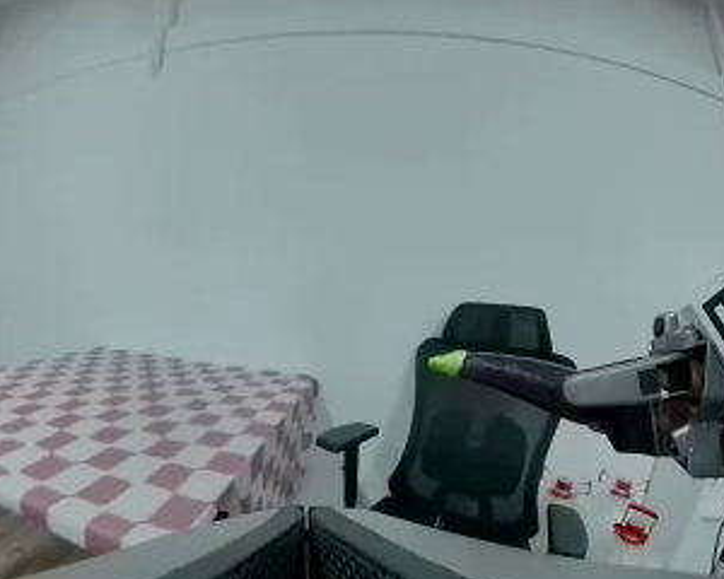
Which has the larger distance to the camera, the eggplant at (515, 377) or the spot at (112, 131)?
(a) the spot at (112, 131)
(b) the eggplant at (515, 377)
a
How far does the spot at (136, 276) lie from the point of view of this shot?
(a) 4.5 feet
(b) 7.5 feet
a
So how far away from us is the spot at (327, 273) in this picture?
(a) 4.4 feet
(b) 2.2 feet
a
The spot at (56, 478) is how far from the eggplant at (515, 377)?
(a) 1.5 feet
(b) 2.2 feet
b
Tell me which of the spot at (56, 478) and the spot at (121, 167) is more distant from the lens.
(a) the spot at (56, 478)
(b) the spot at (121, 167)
b
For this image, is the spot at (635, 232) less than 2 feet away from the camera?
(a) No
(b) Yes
a
